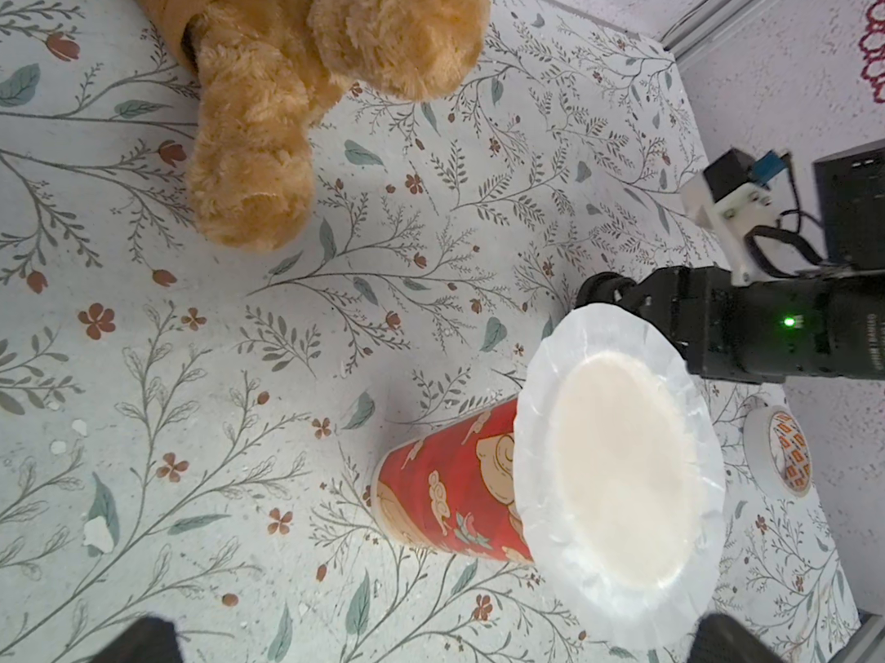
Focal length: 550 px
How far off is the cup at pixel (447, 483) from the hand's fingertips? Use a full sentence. The cup at pixel (447, 483) sits 16.6 centimetres from the gripper's fingertips.
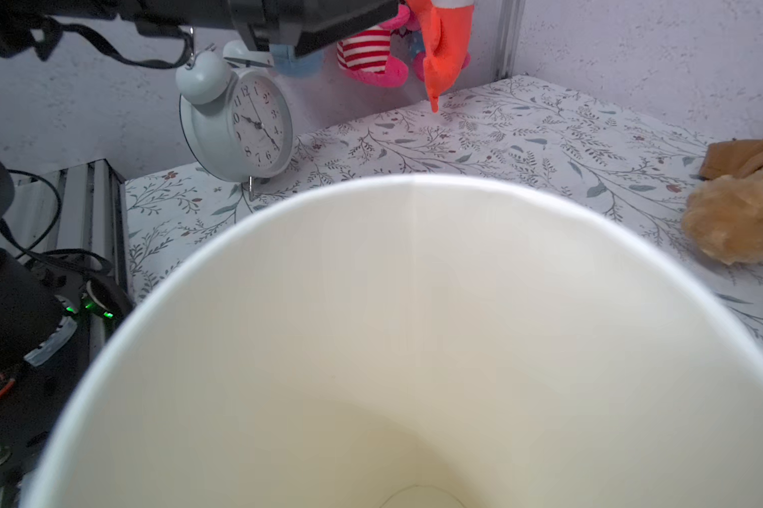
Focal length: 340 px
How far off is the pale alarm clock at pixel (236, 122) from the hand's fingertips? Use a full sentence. The pale alarm clock at pixel (236, 122) sits 36.7 centimetres from the gripper's fingertips.
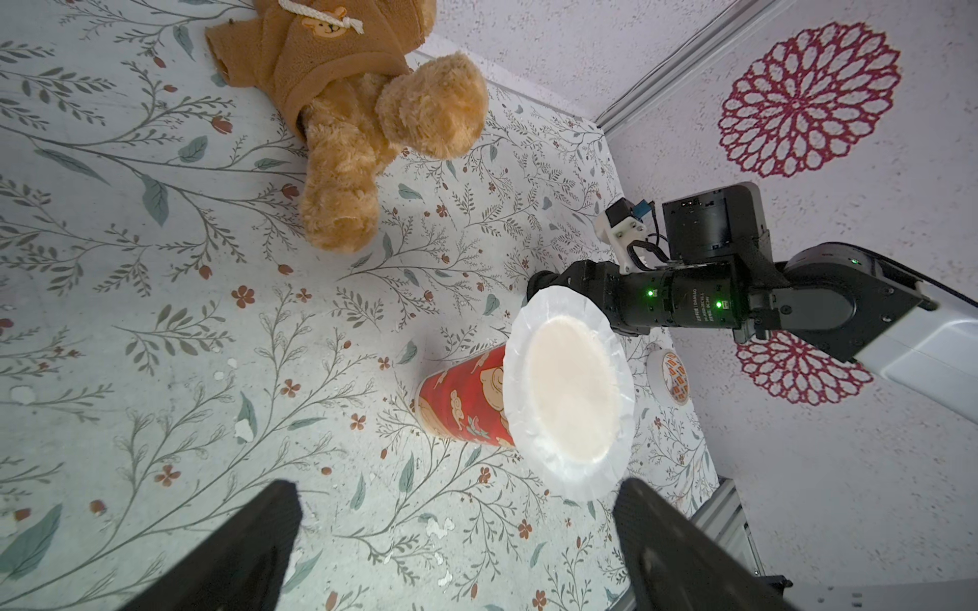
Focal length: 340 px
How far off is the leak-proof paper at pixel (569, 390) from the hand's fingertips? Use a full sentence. The leak-proof paper at pixel (569, 390) sits 13.3 centimetres from the gripper's fingertips.
